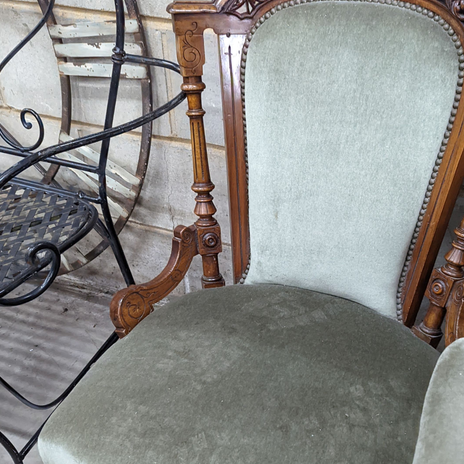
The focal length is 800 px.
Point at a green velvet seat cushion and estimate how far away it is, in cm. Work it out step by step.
Position in the image: (255, 428)
Endpoints: (53, 417), (415, 438)
Apparent size = √((415 - 53)² + (438 - 417)²) = 363 px
Actual size ≈ 48.6 cm
Depth = focal length × actual size / apparent size = 800 × 48.6 / 363 = 107.1 cm
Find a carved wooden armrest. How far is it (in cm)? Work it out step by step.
Position in the image: (156, 287)
Endpoints: (115, 331), (196, 230)
Apparent size = √((196 - 115)² + (331 - 230)²) = 129 px
Actual size ≈ 20.8 cm
Depth = focal length × actual size / apparent size = 800 × 20.8 / 129 = 129.0 cm
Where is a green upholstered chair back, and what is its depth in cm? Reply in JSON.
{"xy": [344, 139], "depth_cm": 116.8}
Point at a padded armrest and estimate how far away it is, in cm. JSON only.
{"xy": [450, 449], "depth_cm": 79.6}
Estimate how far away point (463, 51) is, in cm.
107.7
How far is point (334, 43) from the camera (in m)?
1.130
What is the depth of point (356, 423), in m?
1.053
